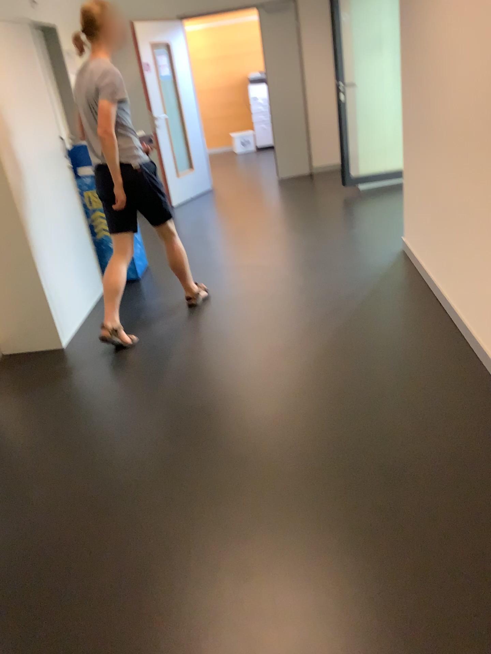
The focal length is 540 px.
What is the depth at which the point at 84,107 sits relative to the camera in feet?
9.91

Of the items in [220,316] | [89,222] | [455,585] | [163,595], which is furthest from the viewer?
[89,222]

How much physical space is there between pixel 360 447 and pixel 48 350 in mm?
2110

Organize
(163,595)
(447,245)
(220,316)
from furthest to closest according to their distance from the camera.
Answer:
(220,316) > (447,245) > (163,595)

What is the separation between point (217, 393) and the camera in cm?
268

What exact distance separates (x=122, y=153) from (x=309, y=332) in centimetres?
145

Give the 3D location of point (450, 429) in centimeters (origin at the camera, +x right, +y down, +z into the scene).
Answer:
(82, 42, 219)

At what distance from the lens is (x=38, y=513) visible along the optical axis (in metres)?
2.11

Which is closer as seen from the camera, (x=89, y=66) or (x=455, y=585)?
(x=455, y=585)

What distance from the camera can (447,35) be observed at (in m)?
2.51

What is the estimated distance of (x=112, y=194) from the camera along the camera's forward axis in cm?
314

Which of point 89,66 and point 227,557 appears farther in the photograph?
point 89,66

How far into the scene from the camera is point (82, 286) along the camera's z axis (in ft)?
12.6

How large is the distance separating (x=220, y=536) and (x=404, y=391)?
3.58 feet

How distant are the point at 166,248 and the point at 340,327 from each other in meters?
1.21

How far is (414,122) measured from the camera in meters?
3.34

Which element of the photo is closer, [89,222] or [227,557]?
[227,557]

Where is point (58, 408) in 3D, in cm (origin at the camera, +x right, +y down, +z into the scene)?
(-96, 43, 278)

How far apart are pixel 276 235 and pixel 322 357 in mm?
2238

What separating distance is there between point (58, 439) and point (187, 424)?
606 mm

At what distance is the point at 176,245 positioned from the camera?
346cm

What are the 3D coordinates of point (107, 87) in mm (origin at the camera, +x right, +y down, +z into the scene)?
(-760, -1303, 2975)

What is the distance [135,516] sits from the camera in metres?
2.02
